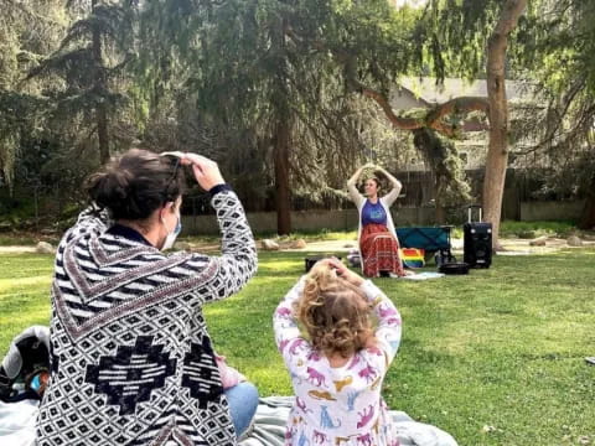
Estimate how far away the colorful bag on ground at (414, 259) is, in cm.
1013.3
